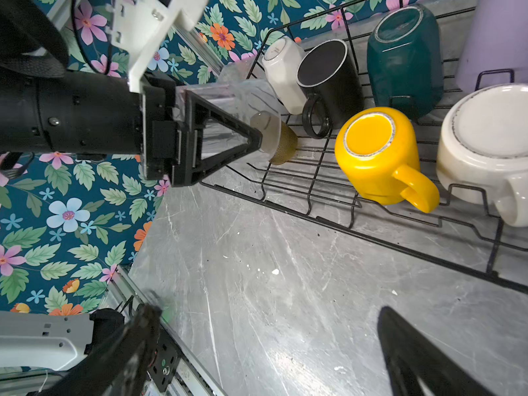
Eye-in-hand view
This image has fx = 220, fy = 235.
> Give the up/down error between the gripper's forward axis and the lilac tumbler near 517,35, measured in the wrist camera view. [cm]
up by 11.8
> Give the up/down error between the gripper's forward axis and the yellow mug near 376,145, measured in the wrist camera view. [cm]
up by 2.5
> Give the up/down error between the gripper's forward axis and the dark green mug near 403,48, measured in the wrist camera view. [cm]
up by 10.8
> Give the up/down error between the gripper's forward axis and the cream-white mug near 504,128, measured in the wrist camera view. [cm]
up by 4.8
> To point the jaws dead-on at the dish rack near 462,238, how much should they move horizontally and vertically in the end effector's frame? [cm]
right by 23.0, down by 7.4
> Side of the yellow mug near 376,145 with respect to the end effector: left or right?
right
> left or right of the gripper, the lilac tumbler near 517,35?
right
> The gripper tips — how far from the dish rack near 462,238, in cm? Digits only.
28.1
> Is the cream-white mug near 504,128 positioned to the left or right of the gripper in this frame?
right
